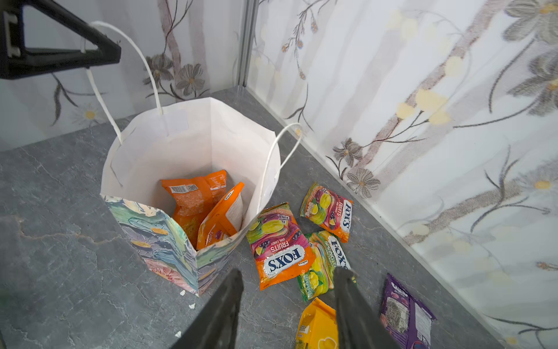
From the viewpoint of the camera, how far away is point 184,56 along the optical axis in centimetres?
58.5

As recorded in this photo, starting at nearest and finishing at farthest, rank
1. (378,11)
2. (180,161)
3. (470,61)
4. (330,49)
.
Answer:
1. (180,161)
2. (470,61)
3. (378,11)
4. (330,49)

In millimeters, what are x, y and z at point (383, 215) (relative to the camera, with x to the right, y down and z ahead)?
(328, 141, 644)

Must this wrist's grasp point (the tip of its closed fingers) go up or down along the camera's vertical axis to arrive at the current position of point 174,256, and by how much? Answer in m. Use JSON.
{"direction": "down", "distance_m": 0.069}

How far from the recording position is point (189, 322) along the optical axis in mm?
359

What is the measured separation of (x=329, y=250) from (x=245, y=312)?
22.8 cm

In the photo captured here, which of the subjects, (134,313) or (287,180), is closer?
(134,313)

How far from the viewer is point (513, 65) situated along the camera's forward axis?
34.4cm

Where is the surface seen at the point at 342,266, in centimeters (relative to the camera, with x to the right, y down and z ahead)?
(14.5, 22.0, 48.0)

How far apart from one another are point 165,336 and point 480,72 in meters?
0.730

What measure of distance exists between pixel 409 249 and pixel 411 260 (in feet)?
0.099

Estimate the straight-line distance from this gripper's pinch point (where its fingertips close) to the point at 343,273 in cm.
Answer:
2.8

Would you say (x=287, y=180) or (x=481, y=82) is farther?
(x=287, y=180)

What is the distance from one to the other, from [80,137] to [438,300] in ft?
3.311

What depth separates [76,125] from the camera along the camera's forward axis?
490 mm

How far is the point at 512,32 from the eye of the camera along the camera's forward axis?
331 mm

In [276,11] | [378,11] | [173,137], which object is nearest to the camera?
[173,137]

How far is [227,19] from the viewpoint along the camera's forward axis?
603 mm

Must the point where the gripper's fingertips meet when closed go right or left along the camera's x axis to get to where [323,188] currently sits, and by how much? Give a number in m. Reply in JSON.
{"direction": "right", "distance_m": 0.117}

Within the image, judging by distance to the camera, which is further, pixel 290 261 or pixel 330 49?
pixel 330 49

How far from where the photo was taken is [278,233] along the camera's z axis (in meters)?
0.454

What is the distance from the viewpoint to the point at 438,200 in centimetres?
51.9

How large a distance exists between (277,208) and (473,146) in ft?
1.494

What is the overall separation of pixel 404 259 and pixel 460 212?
0.187 m

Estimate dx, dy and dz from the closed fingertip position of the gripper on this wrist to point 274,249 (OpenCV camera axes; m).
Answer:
(-0.020, 0.112, 0.334)

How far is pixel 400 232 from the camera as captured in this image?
0.632 m

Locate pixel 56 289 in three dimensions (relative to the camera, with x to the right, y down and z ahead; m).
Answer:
(-0.383, 0.189, 0.332)
